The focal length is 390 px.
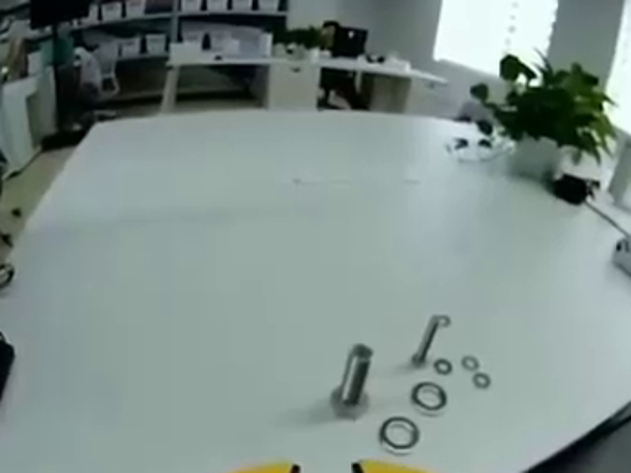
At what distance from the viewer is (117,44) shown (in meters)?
4.241

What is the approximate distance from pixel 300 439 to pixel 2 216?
2.900m

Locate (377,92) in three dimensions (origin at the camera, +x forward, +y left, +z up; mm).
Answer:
(3874, -643, 1539)

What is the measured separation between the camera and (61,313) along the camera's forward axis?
1.219 feet

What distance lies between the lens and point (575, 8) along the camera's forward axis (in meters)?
2.542

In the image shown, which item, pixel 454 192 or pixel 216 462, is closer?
pixel 216 462

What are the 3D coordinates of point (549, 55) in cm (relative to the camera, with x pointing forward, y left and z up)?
(301.0, -224.9, 187.0)

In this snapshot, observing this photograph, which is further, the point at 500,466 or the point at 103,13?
the point at 103,13

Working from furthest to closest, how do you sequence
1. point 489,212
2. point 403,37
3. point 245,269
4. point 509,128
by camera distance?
1. point 403,37
2. point 509,128
3. point 489,212
4. point 245,269

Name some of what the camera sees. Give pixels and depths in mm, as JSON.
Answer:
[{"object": "potted plant", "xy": [555, 123], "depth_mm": 847}, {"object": "table", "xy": [167, 267], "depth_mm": 461}, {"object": "thinner bolt", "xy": [427, 342], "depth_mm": 362}, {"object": "thicker stud", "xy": [352, 377], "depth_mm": 292}]

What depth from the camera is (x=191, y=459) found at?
0.254 meters

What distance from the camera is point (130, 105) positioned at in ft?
13.434

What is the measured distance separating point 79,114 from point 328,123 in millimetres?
3701

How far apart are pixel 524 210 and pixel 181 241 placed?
26.34 inches

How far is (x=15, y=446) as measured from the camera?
22.5 centimetres

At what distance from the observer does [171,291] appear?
42.1cm

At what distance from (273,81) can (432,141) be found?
2.267 metres

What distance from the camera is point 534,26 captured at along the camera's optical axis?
10.335 ft
